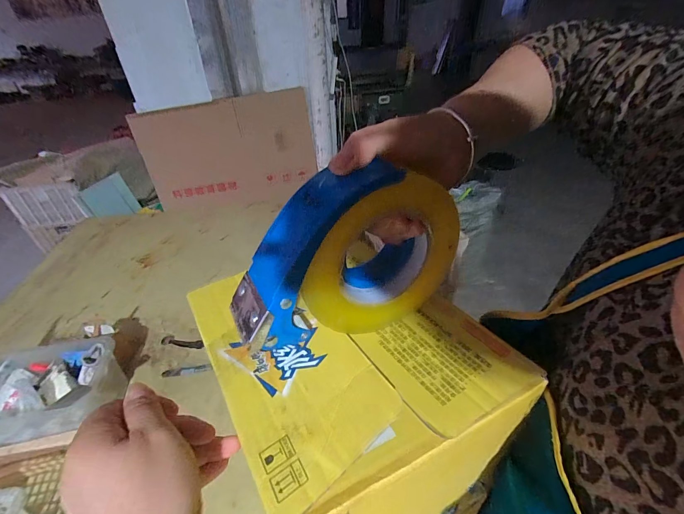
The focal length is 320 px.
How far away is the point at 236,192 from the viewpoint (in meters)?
2.08

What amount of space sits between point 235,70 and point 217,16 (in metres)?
0.28

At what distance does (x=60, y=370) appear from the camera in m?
0.69

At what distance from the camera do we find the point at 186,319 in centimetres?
95.8

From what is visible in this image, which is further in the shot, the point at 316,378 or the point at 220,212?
the point at 220,212

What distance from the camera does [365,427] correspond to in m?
0.21

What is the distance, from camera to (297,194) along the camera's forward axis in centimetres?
24.0

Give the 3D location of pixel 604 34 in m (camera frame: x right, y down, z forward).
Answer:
(0.243, -0.206, 0.297)

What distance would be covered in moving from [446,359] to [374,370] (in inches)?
2.44

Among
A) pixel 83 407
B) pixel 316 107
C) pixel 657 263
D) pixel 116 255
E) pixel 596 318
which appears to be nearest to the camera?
pixel 657 263

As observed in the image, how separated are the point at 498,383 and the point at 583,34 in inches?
13.46

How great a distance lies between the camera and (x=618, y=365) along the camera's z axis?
0.19 metres

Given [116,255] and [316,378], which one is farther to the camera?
[116,255]

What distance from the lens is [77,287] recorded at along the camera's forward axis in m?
1.17

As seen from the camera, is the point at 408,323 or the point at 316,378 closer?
the point at 316,378

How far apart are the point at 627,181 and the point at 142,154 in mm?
2407

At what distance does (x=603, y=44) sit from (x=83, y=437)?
0.50 meters

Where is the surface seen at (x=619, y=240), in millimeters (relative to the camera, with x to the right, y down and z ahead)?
(215, -13, 249)

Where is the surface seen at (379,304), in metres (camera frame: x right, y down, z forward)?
(0.031, 0.040, 0.271)

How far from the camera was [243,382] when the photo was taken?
24.5 cm

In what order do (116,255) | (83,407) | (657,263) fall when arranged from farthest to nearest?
(116,255) → (83,407) → (657,263)

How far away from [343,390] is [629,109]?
0.32m

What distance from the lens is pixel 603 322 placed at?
0.765 ft
